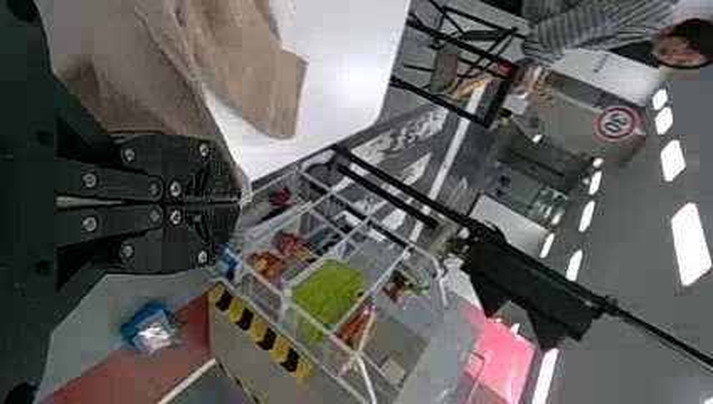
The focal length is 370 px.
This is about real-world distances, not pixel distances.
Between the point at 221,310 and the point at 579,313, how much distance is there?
2045mm

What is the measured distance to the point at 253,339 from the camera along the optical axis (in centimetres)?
215.3

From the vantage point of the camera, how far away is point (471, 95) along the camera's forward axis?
16.658 feet

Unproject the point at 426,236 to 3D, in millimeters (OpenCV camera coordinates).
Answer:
(1418, 796, 8081)

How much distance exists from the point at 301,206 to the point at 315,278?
71.7 cm

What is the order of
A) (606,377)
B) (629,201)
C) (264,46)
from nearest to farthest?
(264,46)
(606,377)
(629,201)

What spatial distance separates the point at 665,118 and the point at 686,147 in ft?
8.052

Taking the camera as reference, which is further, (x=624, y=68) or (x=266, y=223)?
(x=624, y=68)

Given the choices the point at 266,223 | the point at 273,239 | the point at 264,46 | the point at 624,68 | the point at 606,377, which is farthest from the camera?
the point at 624,68

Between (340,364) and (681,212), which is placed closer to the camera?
(340,364)

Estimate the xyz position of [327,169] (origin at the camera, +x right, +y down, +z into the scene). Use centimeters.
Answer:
(-25.6, -22.8, 267.6)

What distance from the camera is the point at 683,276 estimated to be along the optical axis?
301.3cm

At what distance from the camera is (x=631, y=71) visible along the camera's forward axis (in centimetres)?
845.6

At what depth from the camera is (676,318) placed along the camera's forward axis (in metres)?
2.857

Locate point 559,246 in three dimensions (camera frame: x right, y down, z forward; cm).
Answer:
(489.0, 114.5, 901.4)

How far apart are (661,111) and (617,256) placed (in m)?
4.277

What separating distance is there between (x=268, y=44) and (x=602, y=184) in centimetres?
994.6

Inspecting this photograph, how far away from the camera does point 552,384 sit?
428.2 cm

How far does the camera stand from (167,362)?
7.524 feet

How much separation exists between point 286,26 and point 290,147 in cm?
25.0

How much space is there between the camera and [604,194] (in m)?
7.762

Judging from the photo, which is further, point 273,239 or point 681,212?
point 681,212

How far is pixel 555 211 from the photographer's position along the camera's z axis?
10990 mm
